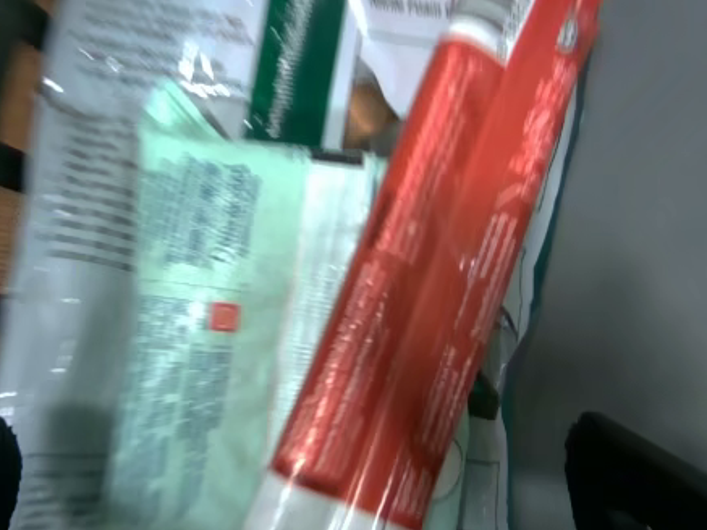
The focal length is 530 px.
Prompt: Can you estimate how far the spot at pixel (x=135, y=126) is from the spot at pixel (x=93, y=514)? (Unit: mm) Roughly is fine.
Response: 88 mm

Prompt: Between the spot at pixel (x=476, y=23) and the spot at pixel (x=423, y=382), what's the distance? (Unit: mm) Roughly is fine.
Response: 68 mm

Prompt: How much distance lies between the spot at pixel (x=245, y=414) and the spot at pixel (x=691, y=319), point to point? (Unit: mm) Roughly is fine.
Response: 109 mm

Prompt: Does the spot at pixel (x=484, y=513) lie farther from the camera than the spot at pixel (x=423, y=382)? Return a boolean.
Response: True

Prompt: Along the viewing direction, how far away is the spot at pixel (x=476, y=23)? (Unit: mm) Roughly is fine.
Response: 103 mm

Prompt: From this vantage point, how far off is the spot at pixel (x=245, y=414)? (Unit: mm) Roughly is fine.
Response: 93 mm

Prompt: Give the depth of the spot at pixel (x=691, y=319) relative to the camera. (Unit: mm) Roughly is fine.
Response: 135 mm

